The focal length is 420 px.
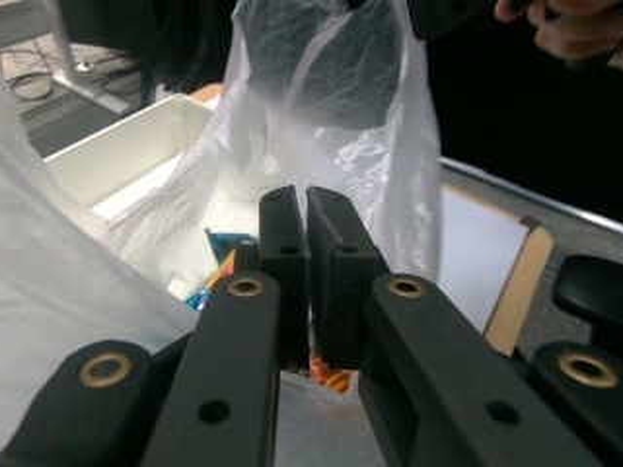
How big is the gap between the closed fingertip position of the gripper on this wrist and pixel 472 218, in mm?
503

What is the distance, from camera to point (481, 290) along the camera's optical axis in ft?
1.587

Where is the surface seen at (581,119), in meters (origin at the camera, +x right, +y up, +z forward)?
(0.786, 0.334, 1.309)

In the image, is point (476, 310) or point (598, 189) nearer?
point (476, 310)

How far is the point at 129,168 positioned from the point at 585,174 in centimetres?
140.7

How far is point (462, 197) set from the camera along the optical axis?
59.8 cm

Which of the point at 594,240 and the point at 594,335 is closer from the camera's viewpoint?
the point at 594,335

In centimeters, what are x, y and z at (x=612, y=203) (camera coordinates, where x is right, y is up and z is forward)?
(95.4, 9.7, 143.3)

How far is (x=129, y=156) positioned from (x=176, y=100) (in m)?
0.094

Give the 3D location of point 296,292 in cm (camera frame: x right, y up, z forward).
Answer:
(-0.3, -1.2, 8.6)

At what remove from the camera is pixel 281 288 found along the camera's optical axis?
77mm

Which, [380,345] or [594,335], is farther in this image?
[594,335]

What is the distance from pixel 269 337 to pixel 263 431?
0.055ft

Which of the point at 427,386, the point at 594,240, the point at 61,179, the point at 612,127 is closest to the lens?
the point at 427,386

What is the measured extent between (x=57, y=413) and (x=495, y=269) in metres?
0.521

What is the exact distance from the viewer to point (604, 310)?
456mm

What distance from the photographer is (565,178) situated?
1429 mm

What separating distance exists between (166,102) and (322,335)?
50.6cm

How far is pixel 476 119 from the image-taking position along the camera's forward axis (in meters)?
1.411

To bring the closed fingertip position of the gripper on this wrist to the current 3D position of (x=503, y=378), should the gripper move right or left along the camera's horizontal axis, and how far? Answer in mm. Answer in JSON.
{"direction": "right", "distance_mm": 25}

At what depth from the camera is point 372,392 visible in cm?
7.9

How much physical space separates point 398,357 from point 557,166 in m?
1.568

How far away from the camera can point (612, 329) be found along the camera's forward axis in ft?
1.495

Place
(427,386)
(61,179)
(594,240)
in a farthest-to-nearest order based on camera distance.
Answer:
(594,240), (61,179), (427,386)

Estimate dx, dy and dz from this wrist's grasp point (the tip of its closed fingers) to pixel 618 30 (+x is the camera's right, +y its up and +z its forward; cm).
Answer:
(17.3, 11.7, 14.2)

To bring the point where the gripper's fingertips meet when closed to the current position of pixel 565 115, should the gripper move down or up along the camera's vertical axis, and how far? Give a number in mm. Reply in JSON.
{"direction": "up", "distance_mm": 350}

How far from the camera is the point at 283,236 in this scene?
0.307ft
